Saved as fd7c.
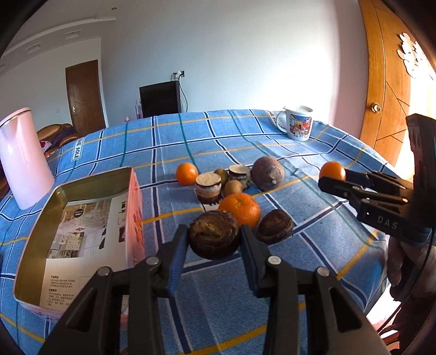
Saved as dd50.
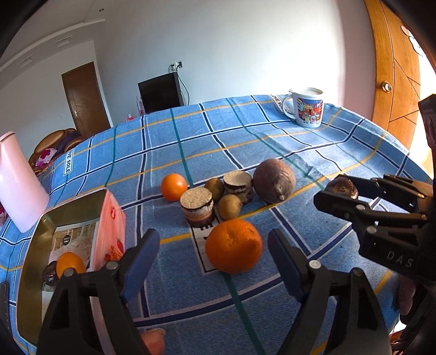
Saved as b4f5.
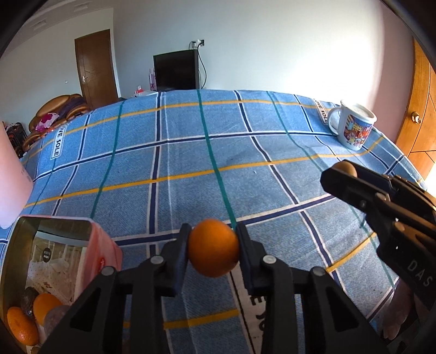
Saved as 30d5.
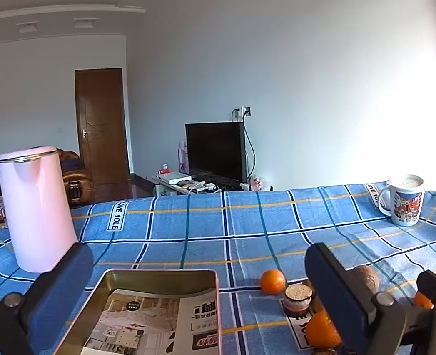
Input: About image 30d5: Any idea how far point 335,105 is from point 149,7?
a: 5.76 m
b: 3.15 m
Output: b
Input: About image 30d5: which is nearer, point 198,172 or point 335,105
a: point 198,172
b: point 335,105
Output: b
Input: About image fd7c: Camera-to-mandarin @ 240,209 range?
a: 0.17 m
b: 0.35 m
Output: a
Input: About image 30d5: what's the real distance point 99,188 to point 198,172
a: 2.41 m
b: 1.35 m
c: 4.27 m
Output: a
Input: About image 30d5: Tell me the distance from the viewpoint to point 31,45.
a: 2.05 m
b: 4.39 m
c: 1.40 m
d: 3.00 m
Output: d
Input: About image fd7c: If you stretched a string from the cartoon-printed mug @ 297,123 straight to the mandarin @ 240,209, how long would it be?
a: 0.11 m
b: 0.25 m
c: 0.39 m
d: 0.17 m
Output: c
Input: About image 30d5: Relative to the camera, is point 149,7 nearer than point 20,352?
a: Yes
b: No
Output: b
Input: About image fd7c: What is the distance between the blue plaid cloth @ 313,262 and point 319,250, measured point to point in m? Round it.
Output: 0.02 m
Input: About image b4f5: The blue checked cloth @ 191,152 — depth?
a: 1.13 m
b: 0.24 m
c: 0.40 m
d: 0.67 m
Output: b
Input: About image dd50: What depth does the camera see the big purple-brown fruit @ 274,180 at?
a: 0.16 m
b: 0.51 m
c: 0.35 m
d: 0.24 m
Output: a
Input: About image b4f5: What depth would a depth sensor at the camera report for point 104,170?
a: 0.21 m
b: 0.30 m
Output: a
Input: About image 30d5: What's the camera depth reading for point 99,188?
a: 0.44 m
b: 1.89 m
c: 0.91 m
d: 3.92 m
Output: d
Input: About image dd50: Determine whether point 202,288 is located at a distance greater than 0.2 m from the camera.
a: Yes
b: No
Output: b
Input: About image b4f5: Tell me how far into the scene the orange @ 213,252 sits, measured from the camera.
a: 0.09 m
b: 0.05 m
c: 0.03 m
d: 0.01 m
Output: a
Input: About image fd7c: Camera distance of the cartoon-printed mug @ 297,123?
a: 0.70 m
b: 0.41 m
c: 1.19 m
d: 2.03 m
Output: b
